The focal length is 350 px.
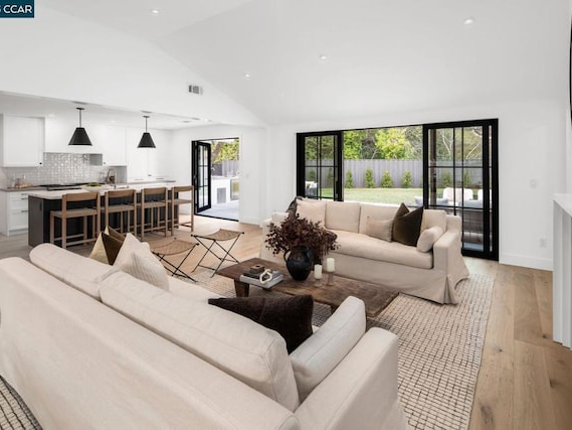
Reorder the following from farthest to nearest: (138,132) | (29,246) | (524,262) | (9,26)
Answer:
(138,132) → (29,246) → (524,262) → (9,26)

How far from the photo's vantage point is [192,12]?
410 centimetres

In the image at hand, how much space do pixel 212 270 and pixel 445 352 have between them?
293 centimetres

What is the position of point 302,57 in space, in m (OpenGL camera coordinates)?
(0.22, 2.14, -4.74)

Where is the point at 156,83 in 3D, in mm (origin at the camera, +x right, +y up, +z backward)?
(-1928, 1956, -5156)

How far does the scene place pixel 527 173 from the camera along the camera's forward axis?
15.4ft

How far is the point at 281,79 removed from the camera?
5433 millimetres

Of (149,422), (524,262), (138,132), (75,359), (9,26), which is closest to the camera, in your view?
(149,422)

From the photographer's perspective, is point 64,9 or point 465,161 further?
point 465,161

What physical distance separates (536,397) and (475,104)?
414cm

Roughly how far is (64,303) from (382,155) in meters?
12.8

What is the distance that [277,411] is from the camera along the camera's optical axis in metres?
0.85

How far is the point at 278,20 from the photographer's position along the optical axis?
4.10 meters

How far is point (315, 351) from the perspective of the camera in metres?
1.29

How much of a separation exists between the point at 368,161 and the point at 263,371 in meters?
11.9

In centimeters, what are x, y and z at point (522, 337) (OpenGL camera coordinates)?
(190, -99, -281)

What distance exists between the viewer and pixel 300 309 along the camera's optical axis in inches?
52.3

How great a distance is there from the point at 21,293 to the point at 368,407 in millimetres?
1762

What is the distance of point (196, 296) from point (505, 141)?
469cm

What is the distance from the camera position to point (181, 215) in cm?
971

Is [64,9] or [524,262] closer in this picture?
[64,9]

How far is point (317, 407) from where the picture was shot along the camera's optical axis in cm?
109

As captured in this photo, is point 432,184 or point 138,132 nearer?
point 432,184
